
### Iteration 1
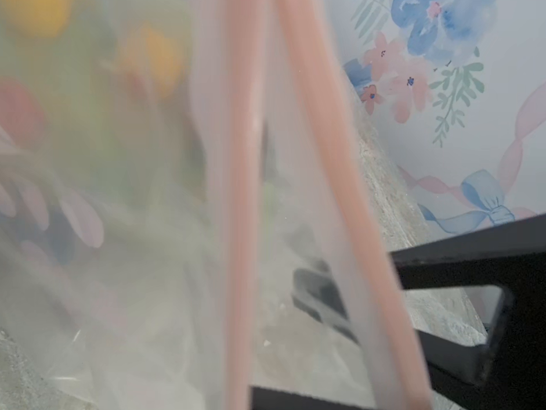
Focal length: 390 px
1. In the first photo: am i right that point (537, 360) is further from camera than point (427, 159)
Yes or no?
No
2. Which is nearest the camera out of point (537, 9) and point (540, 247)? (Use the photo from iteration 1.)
Point (540, 247)

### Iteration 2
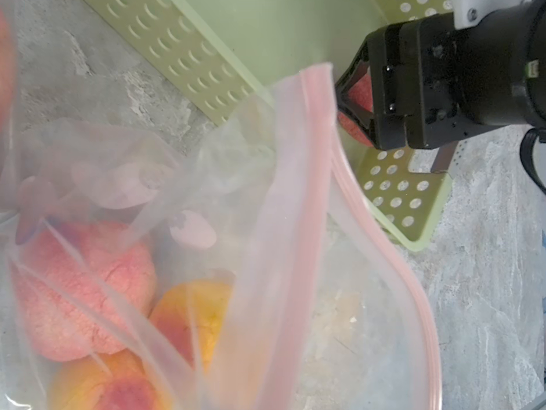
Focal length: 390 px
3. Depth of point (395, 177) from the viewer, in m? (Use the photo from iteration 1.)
~0.625 m
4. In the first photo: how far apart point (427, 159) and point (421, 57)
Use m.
~0.151 m
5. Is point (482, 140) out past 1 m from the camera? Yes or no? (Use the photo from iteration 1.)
No
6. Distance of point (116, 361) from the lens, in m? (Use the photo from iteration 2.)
~0.179 m
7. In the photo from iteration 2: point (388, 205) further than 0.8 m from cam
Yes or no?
No
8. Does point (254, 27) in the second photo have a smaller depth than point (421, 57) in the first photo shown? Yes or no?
Yes
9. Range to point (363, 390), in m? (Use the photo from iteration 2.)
~0.366 m
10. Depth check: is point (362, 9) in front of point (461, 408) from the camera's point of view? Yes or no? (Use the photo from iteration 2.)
Yes
